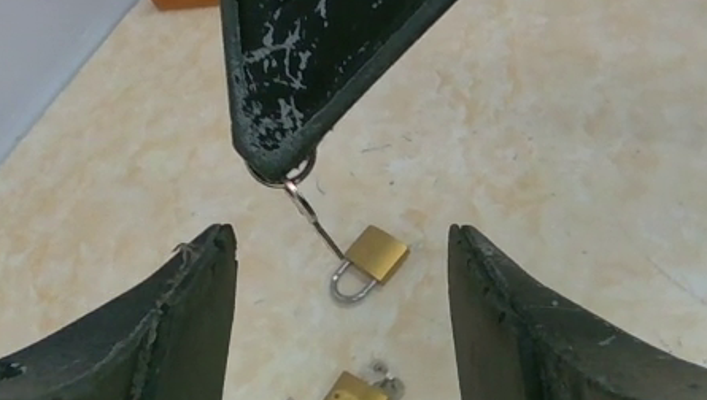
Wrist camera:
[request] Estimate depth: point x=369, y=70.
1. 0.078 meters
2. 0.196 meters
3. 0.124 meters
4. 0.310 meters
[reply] 3
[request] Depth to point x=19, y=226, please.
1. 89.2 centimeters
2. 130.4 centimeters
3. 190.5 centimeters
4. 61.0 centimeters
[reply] 4
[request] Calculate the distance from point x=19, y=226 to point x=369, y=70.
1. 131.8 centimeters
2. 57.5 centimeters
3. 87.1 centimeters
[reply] 2
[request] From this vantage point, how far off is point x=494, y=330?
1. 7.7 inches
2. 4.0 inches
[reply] 2
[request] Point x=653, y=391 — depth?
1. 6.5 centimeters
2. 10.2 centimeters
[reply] 1
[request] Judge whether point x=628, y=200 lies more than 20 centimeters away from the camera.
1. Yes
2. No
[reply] 1
